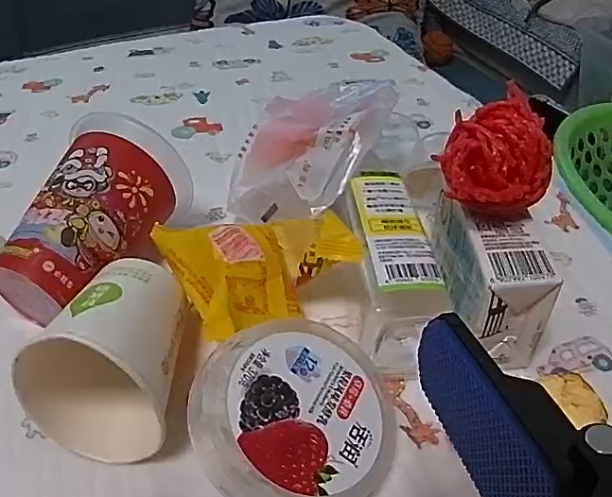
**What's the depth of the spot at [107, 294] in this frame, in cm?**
25.0

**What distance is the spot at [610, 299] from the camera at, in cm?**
34.1

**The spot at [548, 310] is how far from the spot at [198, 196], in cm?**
25.7

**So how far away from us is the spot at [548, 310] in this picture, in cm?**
27.6

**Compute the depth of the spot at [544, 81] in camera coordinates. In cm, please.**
114.3

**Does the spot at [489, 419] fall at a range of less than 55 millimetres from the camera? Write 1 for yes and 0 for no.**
0

